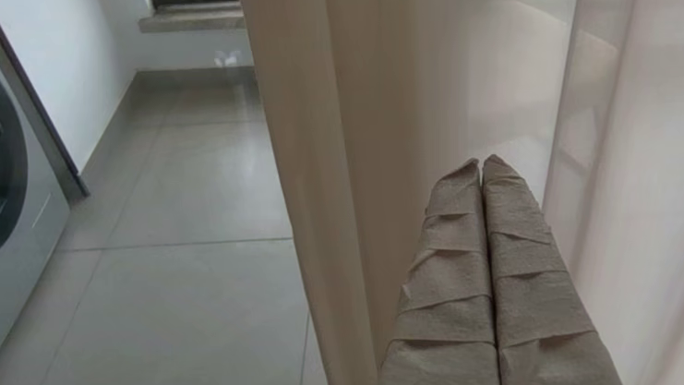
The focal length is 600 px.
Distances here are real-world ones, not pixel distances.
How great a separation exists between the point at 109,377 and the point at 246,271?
39.5cm

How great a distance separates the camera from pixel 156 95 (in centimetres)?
225.6

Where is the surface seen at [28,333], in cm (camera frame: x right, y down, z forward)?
(-75.3, 34.7, 156.9)

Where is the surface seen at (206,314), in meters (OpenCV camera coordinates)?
(-0.328, 0.306, 1.541)

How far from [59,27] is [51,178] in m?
0.462

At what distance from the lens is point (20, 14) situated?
1706mm

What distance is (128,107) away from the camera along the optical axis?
7.334 feet

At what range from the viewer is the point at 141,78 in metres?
2.334

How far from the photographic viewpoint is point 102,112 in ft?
6.816

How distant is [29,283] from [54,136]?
0.421 metres

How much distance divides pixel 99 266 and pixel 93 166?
421 millimetres

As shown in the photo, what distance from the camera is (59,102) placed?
1.838 m

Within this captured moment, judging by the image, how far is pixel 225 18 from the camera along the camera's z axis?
2163 mm

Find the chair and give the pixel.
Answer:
(539, 58)

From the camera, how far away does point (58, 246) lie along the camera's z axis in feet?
5.832
